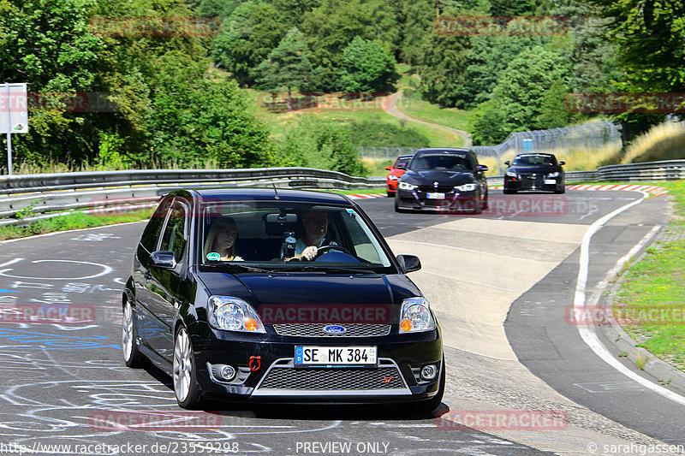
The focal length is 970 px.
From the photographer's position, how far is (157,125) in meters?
40.8

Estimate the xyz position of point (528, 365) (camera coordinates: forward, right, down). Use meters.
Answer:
(10.31, 1.99, 1.47)

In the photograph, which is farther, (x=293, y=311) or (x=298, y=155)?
(x=298, y=155)

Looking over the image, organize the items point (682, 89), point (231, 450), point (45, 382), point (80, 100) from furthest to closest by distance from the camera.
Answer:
point (682, 89) → point (80, 100) → point (45, 382) → point (231, 450)

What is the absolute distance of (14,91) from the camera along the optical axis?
73.6 ft

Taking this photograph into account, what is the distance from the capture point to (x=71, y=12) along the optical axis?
110 ft

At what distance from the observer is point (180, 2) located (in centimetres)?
6275

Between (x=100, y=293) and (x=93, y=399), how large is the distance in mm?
5896

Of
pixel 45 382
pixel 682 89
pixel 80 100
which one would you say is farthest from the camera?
pixel 682 89

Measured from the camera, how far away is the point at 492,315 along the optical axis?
13.4 metres

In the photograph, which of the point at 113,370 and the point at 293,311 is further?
the point at 113,370

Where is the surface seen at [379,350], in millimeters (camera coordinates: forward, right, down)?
(6477, 250, 821)

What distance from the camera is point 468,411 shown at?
7379mm

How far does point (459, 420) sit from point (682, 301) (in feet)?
24.3

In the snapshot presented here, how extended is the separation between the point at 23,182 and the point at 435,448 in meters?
16.3

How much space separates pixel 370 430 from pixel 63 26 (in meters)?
30.1

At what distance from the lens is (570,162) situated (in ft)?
220

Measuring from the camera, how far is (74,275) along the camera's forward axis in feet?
46.6

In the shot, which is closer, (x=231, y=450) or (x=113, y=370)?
(x=231, y=450)

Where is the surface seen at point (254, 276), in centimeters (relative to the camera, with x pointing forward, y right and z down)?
(695, -63, 35)

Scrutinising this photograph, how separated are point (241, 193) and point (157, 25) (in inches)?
1732

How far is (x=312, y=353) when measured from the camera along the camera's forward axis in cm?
638

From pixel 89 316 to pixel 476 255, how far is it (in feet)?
29.9
